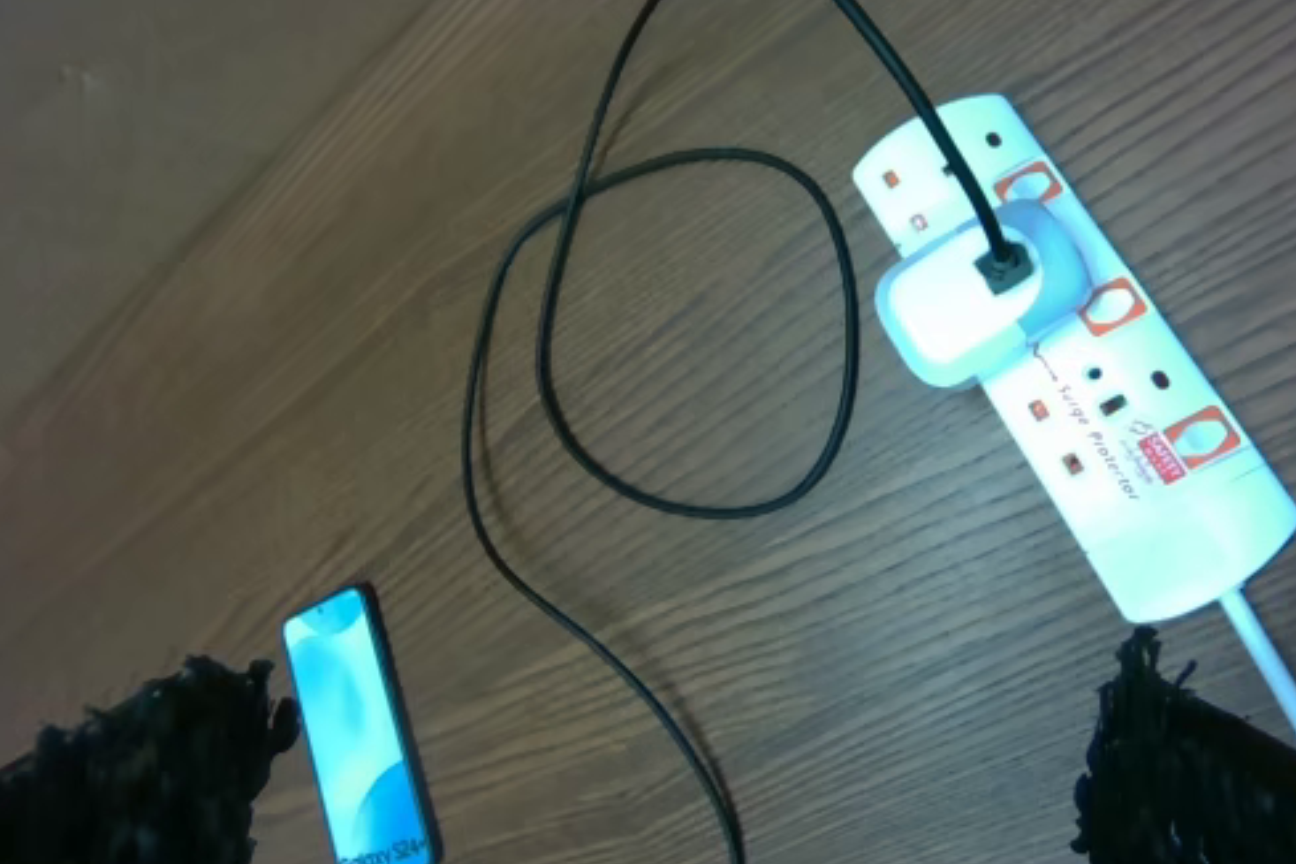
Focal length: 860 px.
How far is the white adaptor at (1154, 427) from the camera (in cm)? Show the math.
True size ≈ 6.4 cm
Opposite edges: (1053, 500), (1210, 387)
Size in pixels = √((1210 - 1053)² + (500 - 387)²) = 193 px
Distance from the camera = focal length · true size / size in pixels = 860 · 6.4 / 193 = 28.5 cm
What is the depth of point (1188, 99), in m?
0.32
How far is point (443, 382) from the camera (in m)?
0.48
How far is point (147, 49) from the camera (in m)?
0.47
